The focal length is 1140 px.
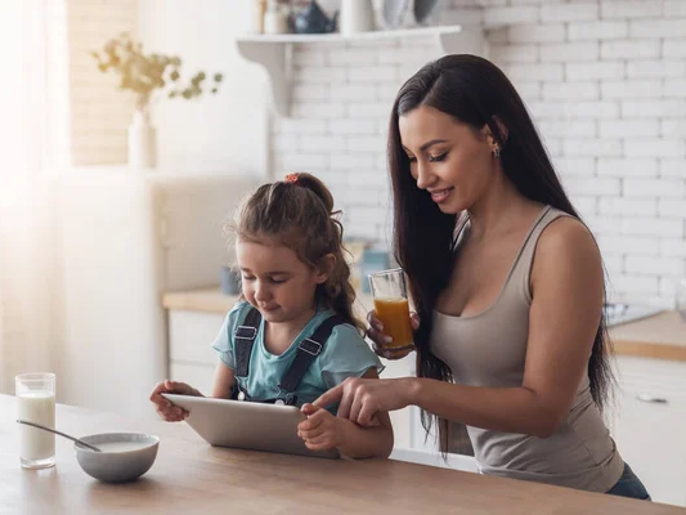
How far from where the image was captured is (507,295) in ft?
7.50

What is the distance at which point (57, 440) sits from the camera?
7.73 feet

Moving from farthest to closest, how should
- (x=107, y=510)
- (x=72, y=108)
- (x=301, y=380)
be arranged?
(x=72, y=108) → (x=301, y=380) → (x=107, y=510)

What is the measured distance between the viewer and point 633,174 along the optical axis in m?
3.97

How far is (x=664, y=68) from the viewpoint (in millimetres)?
3858

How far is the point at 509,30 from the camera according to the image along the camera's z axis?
414 centimetres

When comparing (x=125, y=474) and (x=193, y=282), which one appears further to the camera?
(x=193, y=282)

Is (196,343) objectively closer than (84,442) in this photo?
No

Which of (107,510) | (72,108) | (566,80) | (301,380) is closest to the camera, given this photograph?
(107,510)

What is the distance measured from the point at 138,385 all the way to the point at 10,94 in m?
1.24

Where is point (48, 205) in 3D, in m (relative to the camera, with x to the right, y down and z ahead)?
(-1.19, -0.21, 4.59)

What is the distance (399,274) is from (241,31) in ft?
8.84

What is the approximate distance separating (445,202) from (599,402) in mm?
566

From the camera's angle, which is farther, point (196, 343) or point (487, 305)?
point (196, 343)

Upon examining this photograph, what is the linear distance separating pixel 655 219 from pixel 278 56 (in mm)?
1670

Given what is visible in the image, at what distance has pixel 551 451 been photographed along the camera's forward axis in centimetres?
231

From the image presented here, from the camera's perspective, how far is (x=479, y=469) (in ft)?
8.03

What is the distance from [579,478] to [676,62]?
199 cm

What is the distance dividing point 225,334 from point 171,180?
6.72 ft

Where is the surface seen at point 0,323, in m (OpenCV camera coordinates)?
(-1.33, 0.26, 4.45)

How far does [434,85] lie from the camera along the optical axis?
229 cm

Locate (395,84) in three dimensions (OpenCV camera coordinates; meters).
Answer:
(0.21, -0.68, 4.46)

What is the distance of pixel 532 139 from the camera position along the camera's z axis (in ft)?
7.62
